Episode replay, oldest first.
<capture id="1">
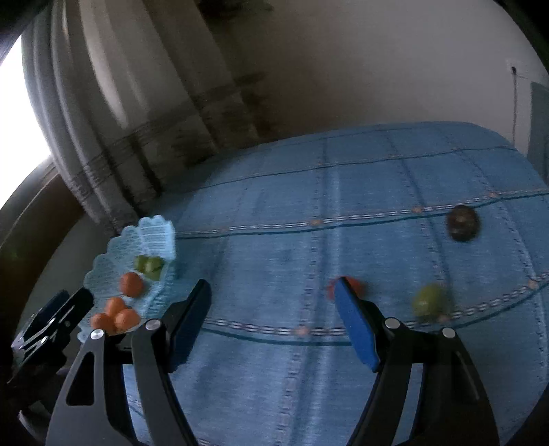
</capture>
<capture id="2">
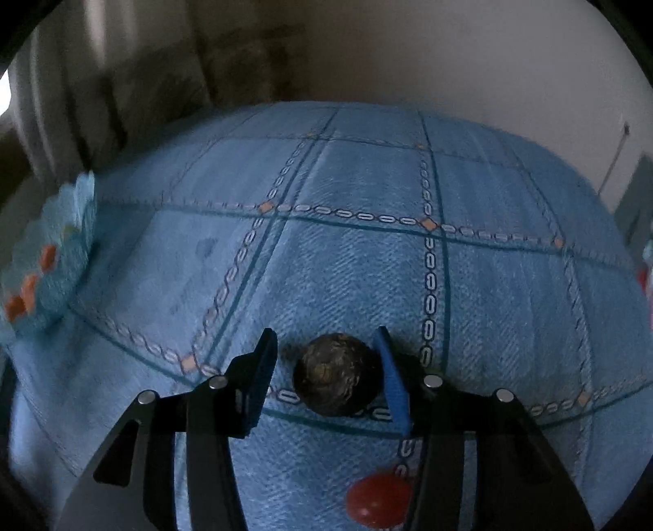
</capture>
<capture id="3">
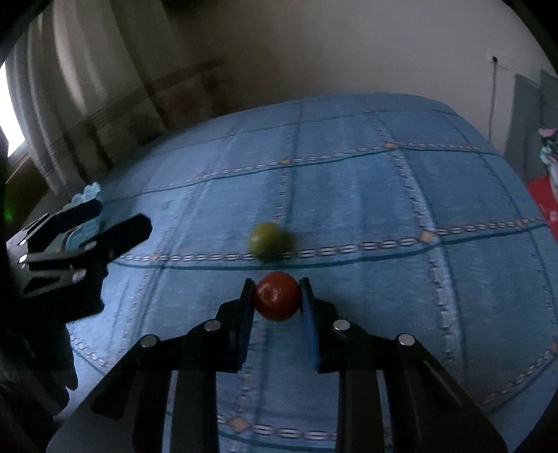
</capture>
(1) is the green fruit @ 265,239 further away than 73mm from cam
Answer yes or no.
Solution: yes
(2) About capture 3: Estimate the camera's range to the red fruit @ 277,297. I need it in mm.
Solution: Somewhere near 107mm.
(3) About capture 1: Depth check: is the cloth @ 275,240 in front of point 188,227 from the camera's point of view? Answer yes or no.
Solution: yes
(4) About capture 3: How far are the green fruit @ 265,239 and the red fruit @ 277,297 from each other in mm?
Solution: I'd say 61mm.
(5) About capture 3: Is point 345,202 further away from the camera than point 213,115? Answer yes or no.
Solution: no
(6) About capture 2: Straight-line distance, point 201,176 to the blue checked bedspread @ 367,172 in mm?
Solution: Estimated: 168mm.
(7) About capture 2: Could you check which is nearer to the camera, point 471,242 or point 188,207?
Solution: Point 471,242, it seems.
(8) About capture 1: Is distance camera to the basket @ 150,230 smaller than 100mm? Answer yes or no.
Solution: no
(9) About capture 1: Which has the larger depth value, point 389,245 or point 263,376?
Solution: Point 389,245 lies farther out.
